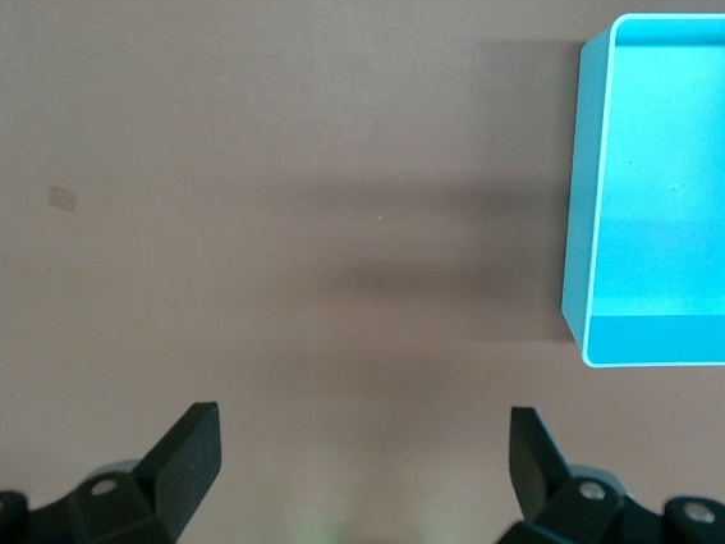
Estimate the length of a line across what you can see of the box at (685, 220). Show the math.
Actual size ≈ 31.8 cm
Endpoints: (685, 14), (685, 364)
Apparent size = 364 - 14 = 350 px
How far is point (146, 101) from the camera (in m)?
0.519
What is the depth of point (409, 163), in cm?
53.4
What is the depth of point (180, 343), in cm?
58.9
